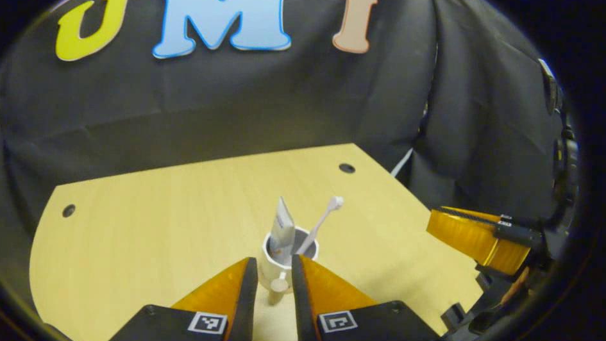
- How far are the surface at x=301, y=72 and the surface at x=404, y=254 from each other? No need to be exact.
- 636 mm
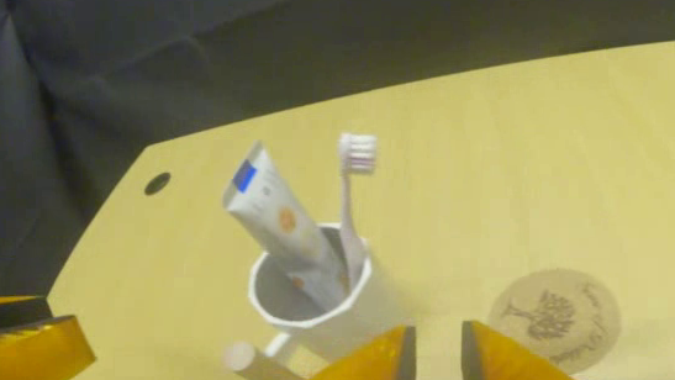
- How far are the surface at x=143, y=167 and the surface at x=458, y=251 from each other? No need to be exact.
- 678 mm
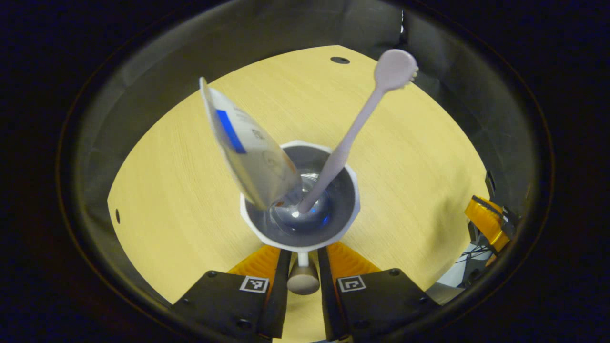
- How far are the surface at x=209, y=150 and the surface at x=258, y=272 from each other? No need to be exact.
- 269 mm
